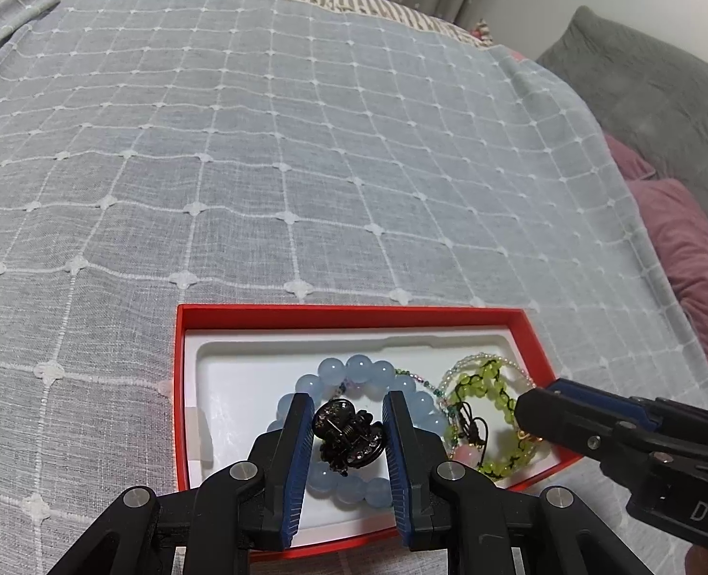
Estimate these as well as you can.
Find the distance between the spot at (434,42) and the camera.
61.5 cm.

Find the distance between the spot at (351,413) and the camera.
11.8 cm.

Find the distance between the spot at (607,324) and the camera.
32.2 cm.

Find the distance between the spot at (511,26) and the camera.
137.4 cm.

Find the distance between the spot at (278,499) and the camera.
6.9 cm.

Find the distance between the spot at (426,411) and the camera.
14.6 cm.

